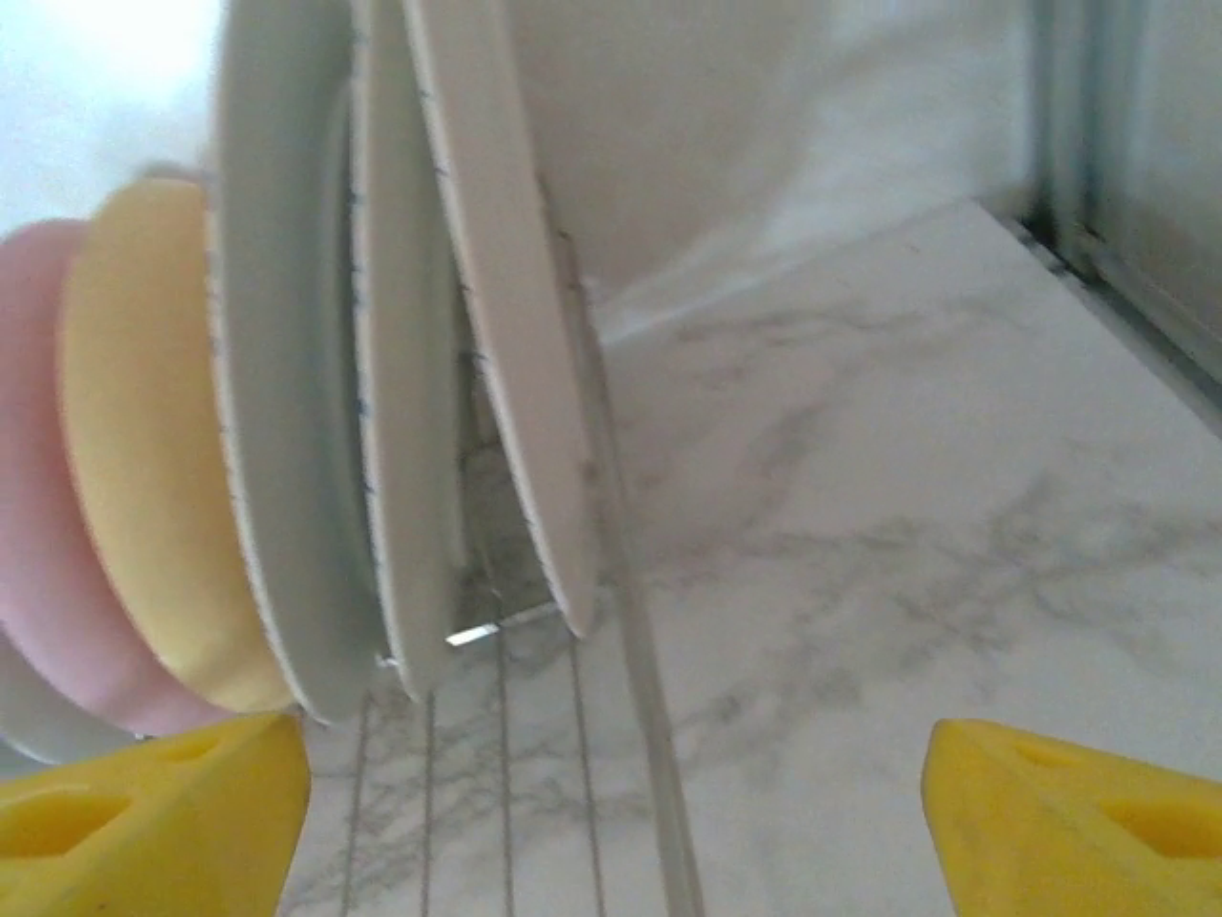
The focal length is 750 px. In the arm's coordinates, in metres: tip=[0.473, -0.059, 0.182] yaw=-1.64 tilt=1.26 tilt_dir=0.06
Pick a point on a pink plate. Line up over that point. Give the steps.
Pink plate: at (62, 612)
Where the gripper would land: below the image
Gap right in the image ~ -0.172 m
Gap up in the image ~ 0.076 m
Image right, in the arm's axes = (cos(yaw), sin(yaw)) = (cos(-1.64), sin(-1.64)) = (-0.069, -0.998)
Image up, in the arm's axes = (-sin(yaw), cos(yaw)) = (0.998, -0.069)
Move = gap right * image right + gap up * image up = -0.172 * (-0.069, -0.998) + 0.076 * (0.998, -0.069) = (0.088, 0.166) m
Target = tip + move = (0.473, -0.059) + (0.088, 0.166) = (0.561, 0.107) m
Length of the move = sqrt(0.088**2 + 0.166**2) = 0.188 m
Lined up already (within 0.02 m)? 0.188 >= 0.02, so no
